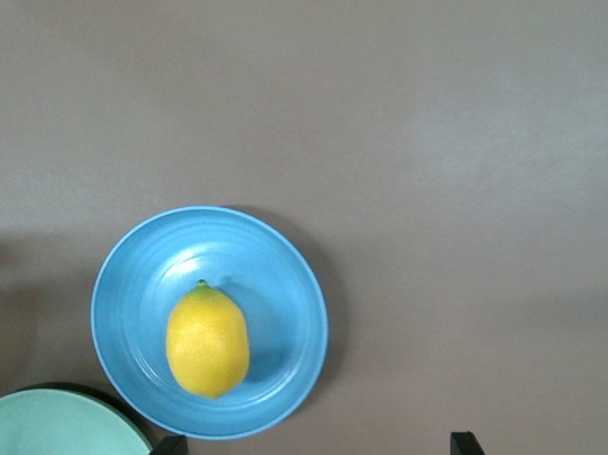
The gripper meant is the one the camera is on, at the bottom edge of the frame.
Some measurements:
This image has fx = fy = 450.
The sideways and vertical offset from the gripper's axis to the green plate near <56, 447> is 253 millimeters left and 121 millimeters down.
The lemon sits 184 millimeters from the gripper's fingertips.
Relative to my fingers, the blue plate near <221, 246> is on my left.
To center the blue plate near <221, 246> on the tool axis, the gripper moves 92 millimeters left and 62 millimeters up.
